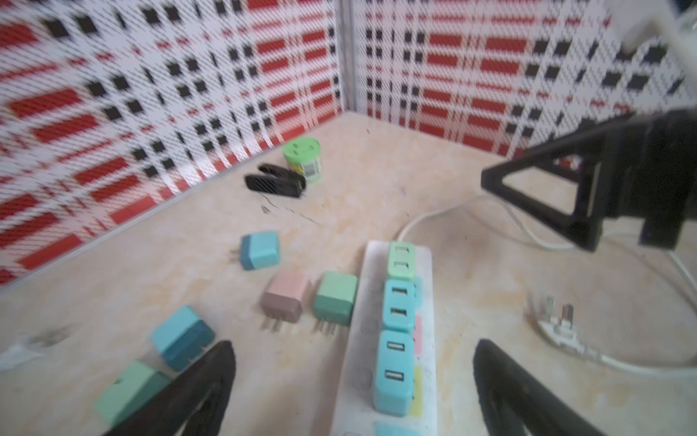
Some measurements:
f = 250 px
Q1. Check which of the blue plug at [394, 371] and the light green plug at [401, 260] is farther from the camera.
A1. light green plug

Q2. Let's figure out how wide the light green plug at [401, 260] is. I need it in centimeters. Digits only.
A2. 2.6

Q3. depth from camera for the white power strip
I need it in centimeters. Digits only.
A3. 25.0

